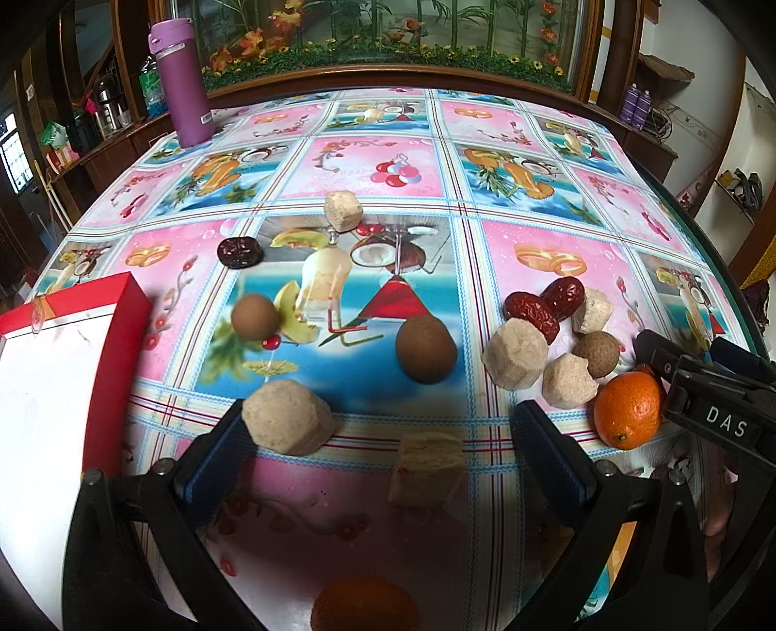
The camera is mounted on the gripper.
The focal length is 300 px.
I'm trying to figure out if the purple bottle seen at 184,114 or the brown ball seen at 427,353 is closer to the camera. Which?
That would be the brown ball.
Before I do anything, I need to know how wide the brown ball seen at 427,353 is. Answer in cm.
Around 2.2cm, I'd say.
